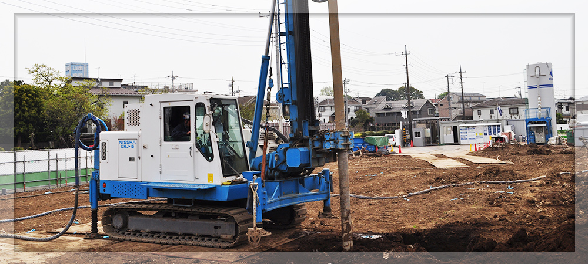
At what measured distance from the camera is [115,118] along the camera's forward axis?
38.8 m

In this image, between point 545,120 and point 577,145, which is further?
point 545,120

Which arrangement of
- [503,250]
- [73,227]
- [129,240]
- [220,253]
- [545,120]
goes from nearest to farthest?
1. [503,250]
2. [220,253]
3. [129,240]
4. [73,227]
5. [545,120]

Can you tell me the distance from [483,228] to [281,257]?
4409 millimetres

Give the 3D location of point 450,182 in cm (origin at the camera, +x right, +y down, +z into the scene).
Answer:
(585, 188, 1675)

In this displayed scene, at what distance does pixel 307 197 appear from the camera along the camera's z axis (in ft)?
31.4

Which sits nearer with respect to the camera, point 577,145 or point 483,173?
point 483,173

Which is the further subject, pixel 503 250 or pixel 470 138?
pixel 470 138

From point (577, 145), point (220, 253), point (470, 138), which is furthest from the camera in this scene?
point (470, 138)

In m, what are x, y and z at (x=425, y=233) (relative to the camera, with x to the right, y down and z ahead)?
(2.65, 2.05, 9.04)

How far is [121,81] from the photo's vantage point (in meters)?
62.8

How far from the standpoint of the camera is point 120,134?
1022cm

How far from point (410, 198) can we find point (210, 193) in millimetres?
7786

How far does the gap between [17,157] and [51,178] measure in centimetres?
186

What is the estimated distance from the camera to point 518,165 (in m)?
21.4

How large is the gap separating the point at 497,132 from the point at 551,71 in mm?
10877

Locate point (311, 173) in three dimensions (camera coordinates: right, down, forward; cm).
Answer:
(41, 96, 1038)

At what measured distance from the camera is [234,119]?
9.74 meters

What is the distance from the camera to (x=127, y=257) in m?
8.57

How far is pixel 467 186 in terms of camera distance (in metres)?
15.8

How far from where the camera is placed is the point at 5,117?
123 feet

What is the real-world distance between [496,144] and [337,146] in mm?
31208

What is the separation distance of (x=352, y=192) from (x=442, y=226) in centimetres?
711
